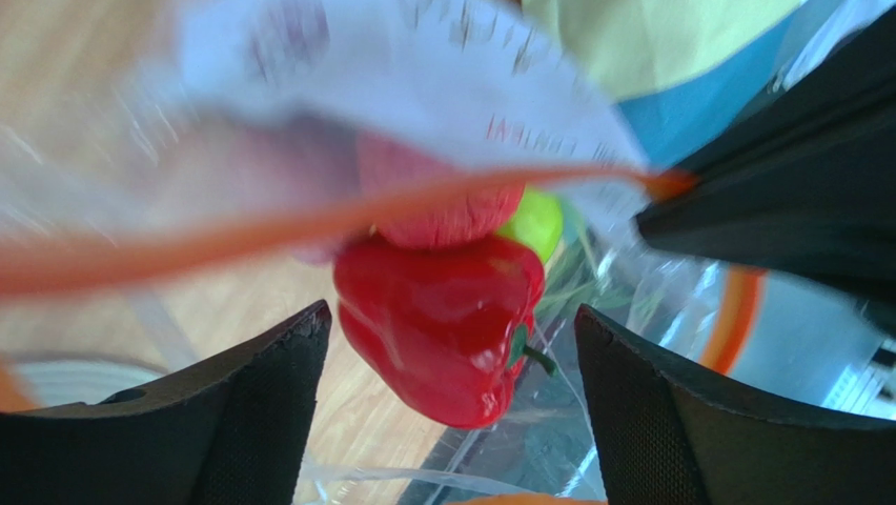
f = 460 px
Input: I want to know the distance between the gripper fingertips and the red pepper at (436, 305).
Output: Approx. 12 millimetres.
